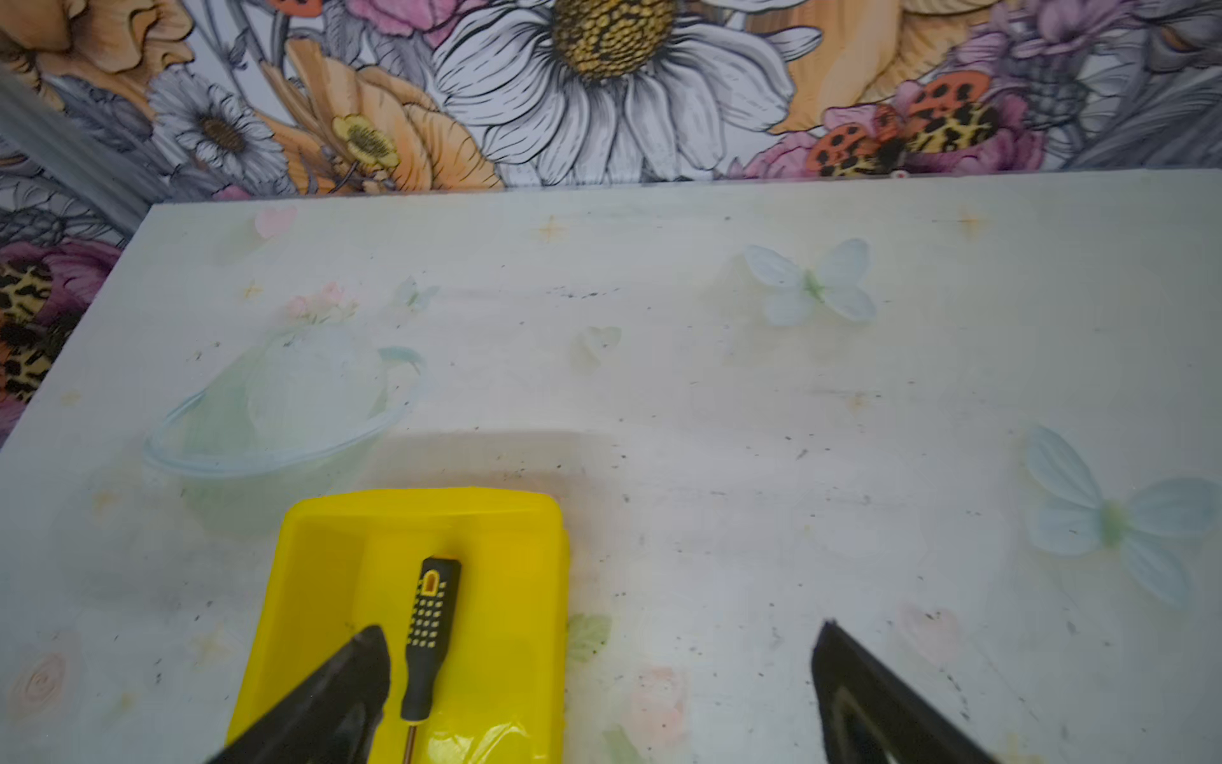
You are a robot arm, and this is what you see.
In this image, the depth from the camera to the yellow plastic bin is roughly 301 millimetres.
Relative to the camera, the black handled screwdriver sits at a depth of 282 millimetres.
